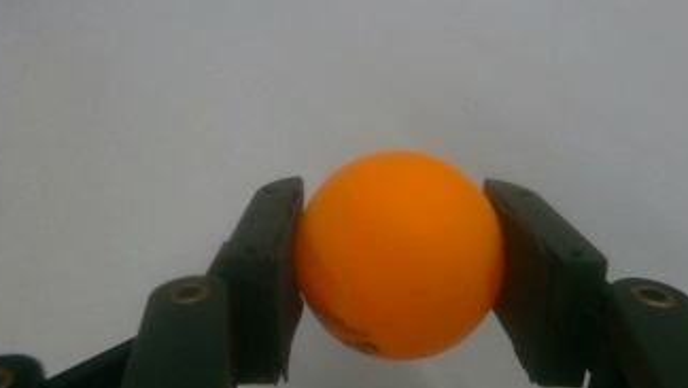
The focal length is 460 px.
- pixel [387, 30] vs pixel [272, 160] farther: pixel [387, 30]
- estimated depth of pixel [274, 121]: 194 mm
- camera-nearest of pixel [196, 261] and pixel [544, 117]: pixel [196, 261]
- viewer distance to pixel [676, 132]: 196 mm
- pixel [557, 102] depth (from camera): 203 mm
